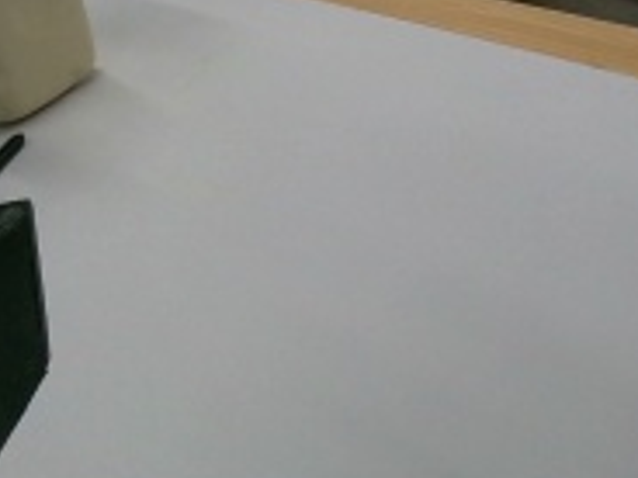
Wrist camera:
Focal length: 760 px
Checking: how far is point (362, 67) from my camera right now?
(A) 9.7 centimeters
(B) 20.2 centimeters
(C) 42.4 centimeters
(C)
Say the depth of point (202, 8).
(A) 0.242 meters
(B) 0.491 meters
(B)
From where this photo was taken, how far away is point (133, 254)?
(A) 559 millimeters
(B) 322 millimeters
(B)
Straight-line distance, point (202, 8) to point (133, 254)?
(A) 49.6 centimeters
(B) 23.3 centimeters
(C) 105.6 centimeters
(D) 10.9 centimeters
(B)
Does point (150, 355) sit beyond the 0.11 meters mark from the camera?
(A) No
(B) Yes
(B)
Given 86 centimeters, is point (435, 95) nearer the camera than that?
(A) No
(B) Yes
(B)
